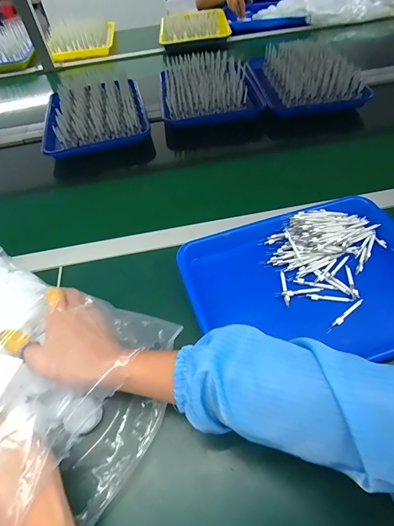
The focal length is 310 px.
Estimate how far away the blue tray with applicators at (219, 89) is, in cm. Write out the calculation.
Opposite edges: (161, 98), (264, 99)
True size ≈ 24.6 cm
Size in the image = √((264 − 161)² + (99 − 98)²) = 103 px
Distance = focal length × true size ÷ size in the image = 310 × 24.6 ÷ 103 = 74.0 cm
